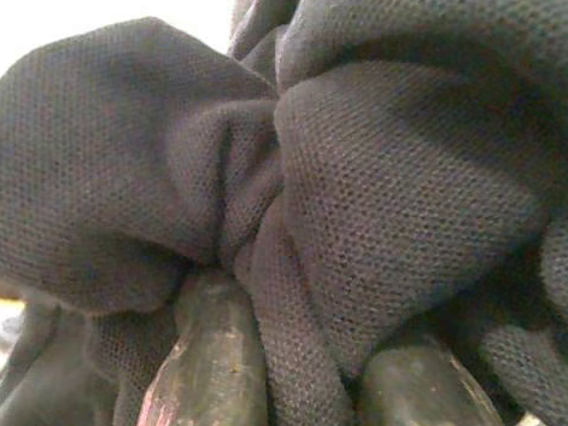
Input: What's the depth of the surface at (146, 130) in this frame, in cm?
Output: 7.4 cm
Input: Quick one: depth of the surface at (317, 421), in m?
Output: 0.060 m
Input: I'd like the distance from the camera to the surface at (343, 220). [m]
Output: 0.062 m
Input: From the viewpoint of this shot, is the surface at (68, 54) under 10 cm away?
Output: Yes
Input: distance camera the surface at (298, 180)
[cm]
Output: 6.4 cm
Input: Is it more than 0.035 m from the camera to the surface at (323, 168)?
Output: Yes
